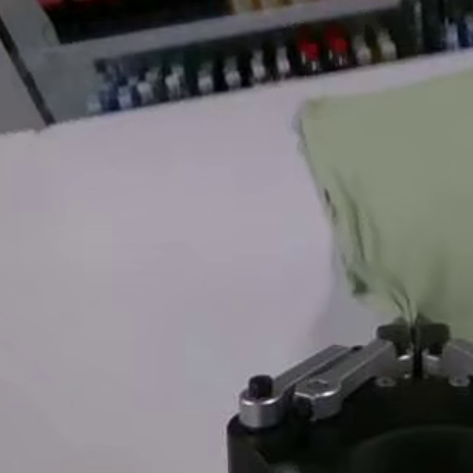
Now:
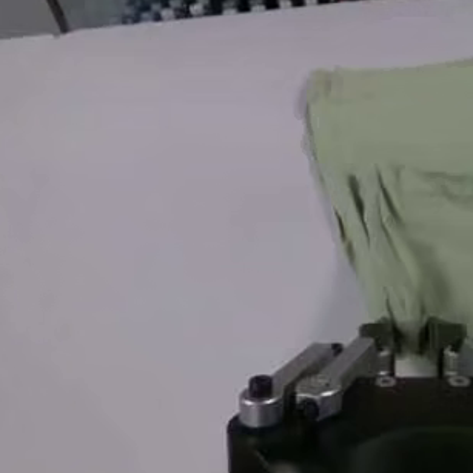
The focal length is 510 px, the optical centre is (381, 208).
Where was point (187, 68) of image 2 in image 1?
[172, 155]
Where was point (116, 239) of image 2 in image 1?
[118, 339]
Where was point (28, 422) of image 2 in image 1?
out of view
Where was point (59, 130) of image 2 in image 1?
[52, 229]
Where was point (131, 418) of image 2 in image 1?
out of view
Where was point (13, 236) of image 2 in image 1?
[16, 344]
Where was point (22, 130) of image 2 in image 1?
[16, 231]
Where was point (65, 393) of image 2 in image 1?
out of view
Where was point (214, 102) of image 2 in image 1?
[202, 188]
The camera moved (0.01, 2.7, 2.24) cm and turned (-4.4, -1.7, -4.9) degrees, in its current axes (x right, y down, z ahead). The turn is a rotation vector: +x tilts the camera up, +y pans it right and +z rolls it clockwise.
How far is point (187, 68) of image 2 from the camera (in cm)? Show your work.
In image 1: (172, 155)
Lens distortion: small
With the camera's turn undone = (172, 155) rotated by (4.4, 1.7, 4.9) degrees = (194, 99)
Shift in y = 99 − 68 = 31 px
Pixels from centre = 99 − 208 = -109 px
Depth = (focal length × move down − pixels from centre × move ahead) ÷ shift = (510 × 2.7 − (-109) × 2.24) ÷ 31 = (1377 − (-244.16)) ÷ 31 = 1621.16 ÷ 31 = 52.3 cm
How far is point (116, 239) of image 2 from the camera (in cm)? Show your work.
In image 1: (118, 339)
Lens distortion: small
With the camera's turn undone = (118, 339) rotated by (4.4, 1.7, 4.9) degrees = (132, 275)
Shift in y = 275 − 239 = 36 px
Pixels from centre = 275 − 208 = 67 px
Depth = (focal length × move down − pixels from centre × move ahead) ÷ shift = (510 × 2.7 − 67 × 2.24) ÷ 36 = (1377 − 150.08) ÷ 36 = 1226.92 ÷ 36 = 34.1 cm
